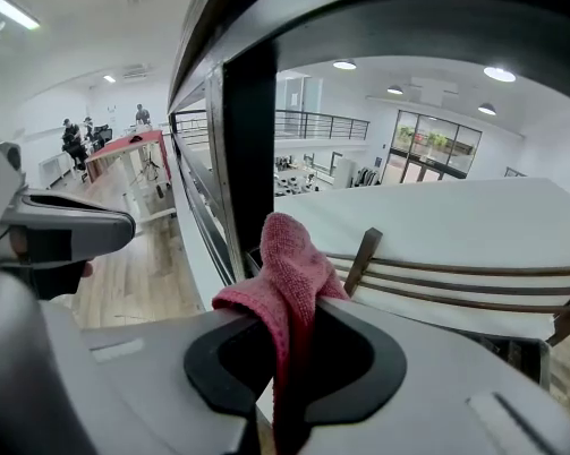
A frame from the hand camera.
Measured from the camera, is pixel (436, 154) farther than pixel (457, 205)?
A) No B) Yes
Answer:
B
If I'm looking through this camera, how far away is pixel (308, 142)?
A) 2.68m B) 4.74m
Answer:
B
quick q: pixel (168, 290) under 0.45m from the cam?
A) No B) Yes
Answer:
A
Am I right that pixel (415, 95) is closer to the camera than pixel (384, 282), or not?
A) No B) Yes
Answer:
A
